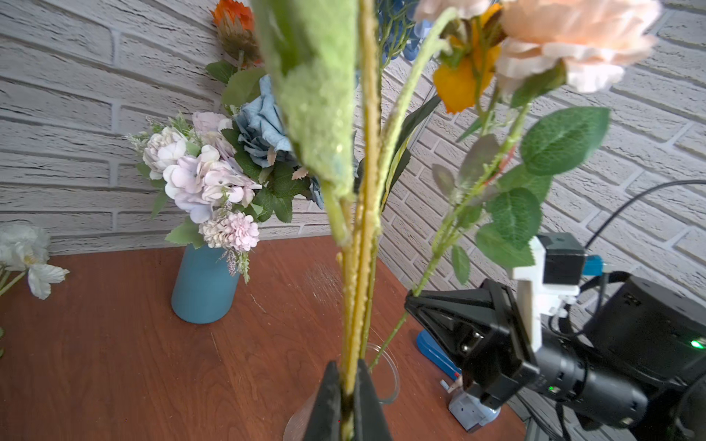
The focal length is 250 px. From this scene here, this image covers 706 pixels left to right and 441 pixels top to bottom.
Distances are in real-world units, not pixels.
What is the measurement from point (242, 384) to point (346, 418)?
0.41 metres

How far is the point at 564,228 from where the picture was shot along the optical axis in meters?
0.59

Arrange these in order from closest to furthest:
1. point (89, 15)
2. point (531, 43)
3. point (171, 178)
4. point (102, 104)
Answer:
point (531, 43), point (171, 178), point (89, 15), point (102, 104)

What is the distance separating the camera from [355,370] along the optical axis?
0.259 ft

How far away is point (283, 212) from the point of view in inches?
14.04

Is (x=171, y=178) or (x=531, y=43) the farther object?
(x=171, y=178)

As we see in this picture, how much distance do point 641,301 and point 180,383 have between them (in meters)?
0.53

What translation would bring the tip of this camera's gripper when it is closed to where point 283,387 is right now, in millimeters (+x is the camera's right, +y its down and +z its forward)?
(-108, 201, 329)

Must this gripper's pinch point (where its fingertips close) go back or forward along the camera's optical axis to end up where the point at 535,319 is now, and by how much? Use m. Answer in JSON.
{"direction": "forward", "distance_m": 0.106}

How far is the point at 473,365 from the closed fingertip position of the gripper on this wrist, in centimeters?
19.7

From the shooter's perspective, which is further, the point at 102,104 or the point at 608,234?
the point at 608,234

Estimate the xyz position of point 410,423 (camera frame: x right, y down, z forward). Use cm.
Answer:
(12.3, 35.1, 47.9)

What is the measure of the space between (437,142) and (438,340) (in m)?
0.67

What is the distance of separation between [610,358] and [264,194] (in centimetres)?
37.4

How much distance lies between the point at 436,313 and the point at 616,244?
55.7 cm

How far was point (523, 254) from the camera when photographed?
18.3cm

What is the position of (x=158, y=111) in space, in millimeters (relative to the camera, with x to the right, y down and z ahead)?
(-311, -183, 408)

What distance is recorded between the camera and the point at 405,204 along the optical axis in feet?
2.89

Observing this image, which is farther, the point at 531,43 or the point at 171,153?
the point at 171,153

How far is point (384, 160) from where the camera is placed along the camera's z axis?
67 millimetres

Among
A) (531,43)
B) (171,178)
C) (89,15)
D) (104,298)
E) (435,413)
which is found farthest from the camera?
(435,413)

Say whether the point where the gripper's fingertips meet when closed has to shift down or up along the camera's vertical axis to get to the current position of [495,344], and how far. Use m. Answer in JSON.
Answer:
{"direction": "down", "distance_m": 0.045}

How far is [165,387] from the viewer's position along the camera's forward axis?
0.35 m

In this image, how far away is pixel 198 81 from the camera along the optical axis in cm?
41.4

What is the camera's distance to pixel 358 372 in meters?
0.08

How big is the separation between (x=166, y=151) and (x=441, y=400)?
2.169ft

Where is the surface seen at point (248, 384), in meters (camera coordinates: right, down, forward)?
(-0.160, 0.234, 0.403)
